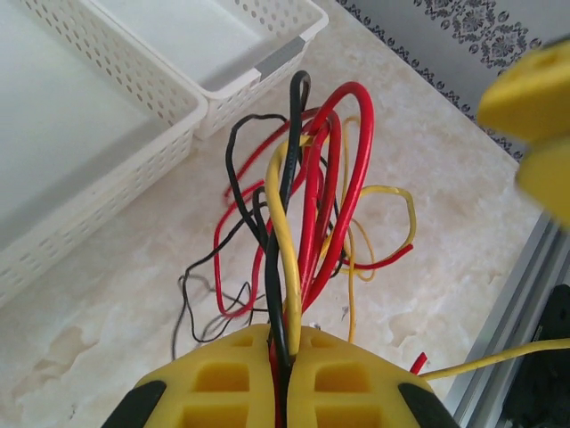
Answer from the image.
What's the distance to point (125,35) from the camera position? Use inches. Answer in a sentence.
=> Point (125,35) has a depth from the camera of 12 inches.
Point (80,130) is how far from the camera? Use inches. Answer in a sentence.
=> The distance from the camera to point (80,130) is 14 inches.
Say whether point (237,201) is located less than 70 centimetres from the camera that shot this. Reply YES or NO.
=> YES
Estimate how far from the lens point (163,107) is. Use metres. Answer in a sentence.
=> The z-distance from the camera to point (163,107) is 0.35 metres.
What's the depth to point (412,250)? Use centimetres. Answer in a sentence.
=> Looking through the camera, point (412,250) is about 41 centimetres away.
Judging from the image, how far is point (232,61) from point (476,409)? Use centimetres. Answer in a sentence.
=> distance from point (232,61) to point (476,409) is roughly 48 centimetres
